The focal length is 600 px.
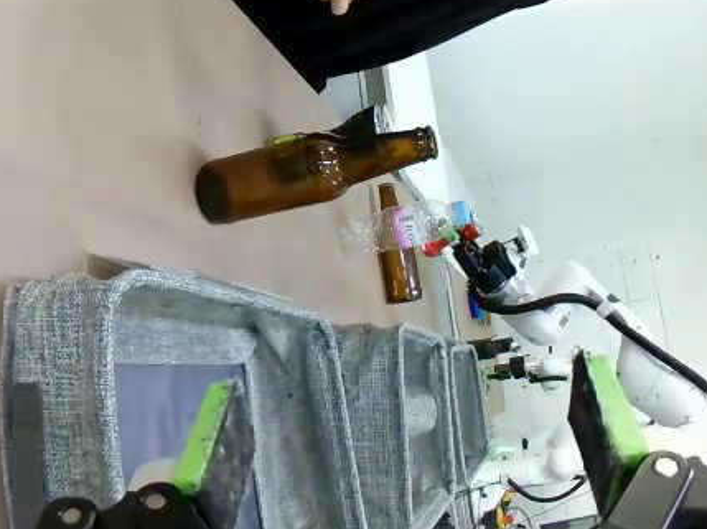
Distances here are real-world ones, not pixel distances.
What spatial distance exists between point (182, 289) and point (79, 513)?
202 mm

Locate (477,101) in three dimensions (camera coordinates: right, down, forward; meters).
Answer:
(0.668, -0.882, 3.112)

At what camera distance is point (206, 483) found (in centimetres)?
11.7

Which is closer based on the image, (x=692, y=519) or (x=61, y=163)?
(x=692, y=519)

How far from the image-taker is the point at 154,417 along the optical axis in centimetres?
36.7

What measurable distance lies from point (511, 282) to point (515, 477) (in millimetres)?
1210

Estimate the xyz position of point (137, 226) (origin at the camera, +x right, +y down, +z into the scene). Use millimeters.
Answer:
(-147, -24, 389)

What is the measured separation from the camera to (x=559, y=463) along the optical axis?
2.00 m

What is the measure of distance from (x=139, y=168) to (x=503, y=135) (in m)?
3.36

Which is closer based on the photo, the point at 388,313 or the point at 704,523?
the point at 704,523

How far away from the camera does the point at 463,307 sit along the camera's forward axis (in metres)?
2.25

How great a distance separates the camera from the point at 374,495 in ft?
1.71

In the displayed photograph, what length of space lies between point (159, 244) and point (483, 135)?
3.31m

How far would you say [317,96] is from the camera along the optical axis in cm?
77.8

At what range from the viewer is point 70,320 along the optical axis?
24.6 centimetres

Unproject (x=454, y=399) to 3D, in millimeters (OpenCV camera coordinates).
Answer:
(147, 201, 861)

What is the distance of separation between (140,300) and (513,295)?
2.903 ft

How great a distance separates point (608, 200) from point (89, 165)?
3.90m

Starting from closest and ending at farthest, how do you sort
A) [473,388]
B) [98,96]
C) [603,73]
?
[98,96], [473,388], [603,73]

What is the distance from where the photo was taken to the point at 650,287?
3.57 meters

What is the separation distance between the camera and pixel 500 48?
103.77 inches

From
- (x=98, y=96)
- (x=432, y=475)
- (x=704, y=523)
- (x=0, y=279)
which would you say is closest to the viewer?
(x=704, y=523)

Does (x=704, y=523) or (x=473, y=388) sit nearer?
(x=704, y=523)
